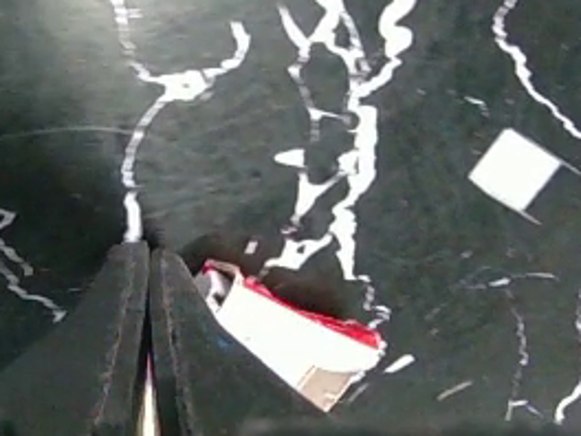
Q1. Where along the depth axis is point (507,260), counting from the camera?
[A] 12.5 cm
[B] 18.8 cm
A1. B

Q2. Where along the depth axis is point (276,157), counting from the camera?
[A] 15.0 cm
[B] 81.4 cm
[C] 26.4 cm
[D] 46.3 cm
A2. A

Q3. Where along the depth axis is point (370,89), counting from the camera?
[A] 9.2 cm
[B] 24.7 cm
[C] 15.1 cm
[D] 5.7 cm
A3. C

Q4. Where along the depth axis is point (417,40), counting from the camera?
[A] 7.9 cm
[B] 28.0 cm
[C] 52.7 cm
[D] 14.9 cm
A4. D

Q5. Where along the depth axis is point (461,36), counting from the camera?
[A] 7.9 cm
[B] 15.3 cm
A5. B

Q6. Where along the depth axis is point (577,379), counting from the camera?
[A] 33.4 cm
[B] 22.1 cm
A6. B

